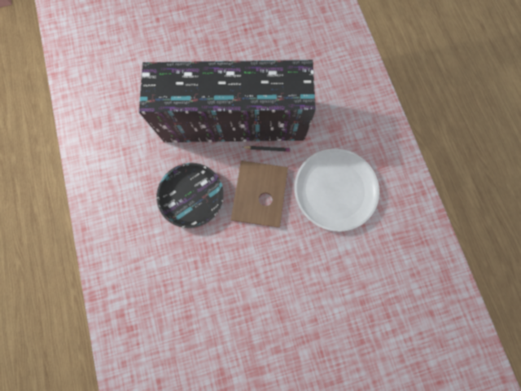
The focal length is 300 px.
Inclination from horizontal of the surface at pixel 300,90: 0 degrees
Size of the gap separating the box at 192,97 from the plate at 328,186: 3.4 centimeters
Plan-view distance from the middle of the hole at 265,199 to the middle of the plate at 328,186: 12.4 centimeters
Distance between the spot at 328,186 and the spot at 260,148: 14.0 centimeters
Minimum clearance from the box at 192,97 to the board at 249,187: 3.9 centimeters
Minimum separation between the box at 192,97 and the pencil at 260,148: 0.9 centimeters
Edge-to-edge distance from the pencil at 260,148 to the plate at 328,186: 3.4 centimeters
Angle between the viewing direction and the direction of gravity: 12 degrees
